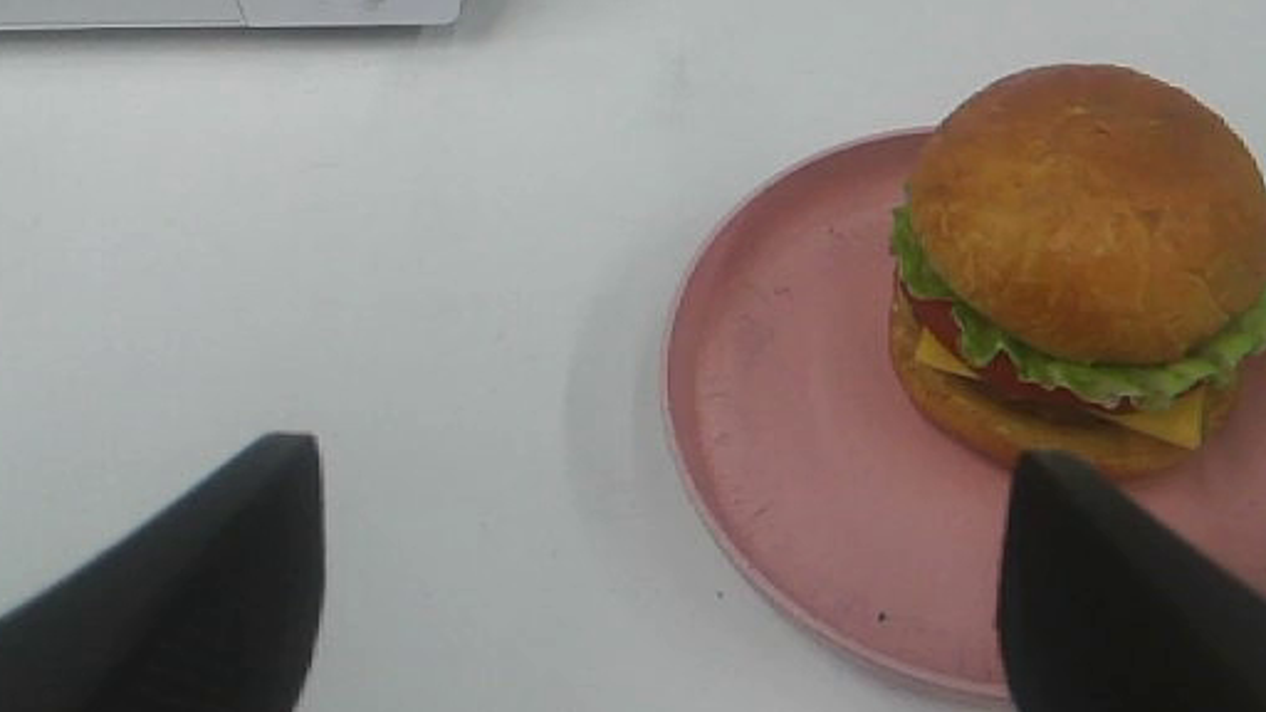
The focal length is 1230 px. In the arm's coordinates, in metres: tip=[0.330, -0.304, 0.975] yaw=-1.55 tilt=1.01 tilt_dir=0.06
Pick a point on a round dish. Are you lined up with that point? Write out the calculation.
Round dish: pixel (799, 401)
Going straight down, the gripper lands: below the image
Gap right in the image ~ 0.033 m
Gap up in the image ~ 0.143 m
Image right, in the arm's axes = (cos(yaw), sin(yaw)) = (cos(-1.55), sin(-1.55)) = (0.021, -1.000)
Image up, in the arm's axes = (-sin(yaw), cos(yaw)) = (1.000, 0.021)
Move = gap right * image right + gap up * image up = 0.033 * (0.021, -1.000) + 0.143 * (1.000, 0.021) = (0.144, -0.030) m
Target = tip + move = (0.330, -0.304) + (0.144, -0.030) = (0.474, -0.334) m
Distance to move = sqrt(0.144**2 + (-0.030)**2) = 0.147 m
Lined up (within 0.02 m)? 0.147 >= 0.02, so no
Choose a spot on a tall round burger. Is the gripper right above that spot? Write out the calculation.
Tall round burger: pixel (1086, 253)
Going straight down, the gripper lands: below the image
Gap right in the image ~ 0.104 m
Gap up in the image ~ 0.137 m
Image right, in the arm's axes = (cos(yaw), sin(yaw)) = (cos(-1.55), sin(-1.55)) = (0.021, -1.000)
Image up, in the arm's axes = (-sin(yaw), cos(yaw)) = (1.000, 0.021)
Move = gap right * image right + gap up * image up = 0.104 * (0.021, -1.000) + 0.137 * (1.000, 0.021) = (0.139, -0.101) m
Target = tip + move = (0.330, -0.304) + (0.139, -0.101) = (0.469, -0.405) m
Distance to move = sqrt(0.139**2 + (-0.101)**2) = 0.172 m
Lined up (within 0.02 m)? 0.172 >= 0.02, so no
